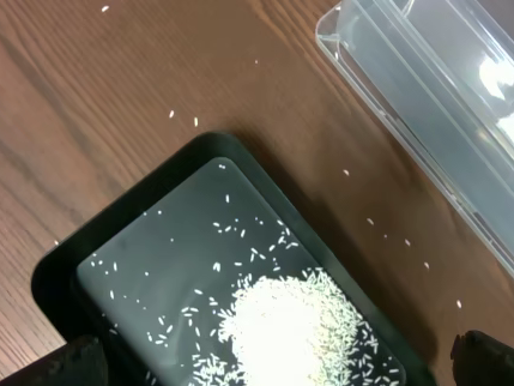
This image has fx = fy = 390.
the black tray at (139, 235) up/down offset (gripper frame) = Down 8 cm
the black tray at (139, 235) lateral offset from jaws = Left 11 cm
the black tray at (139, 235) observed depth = 32 cm
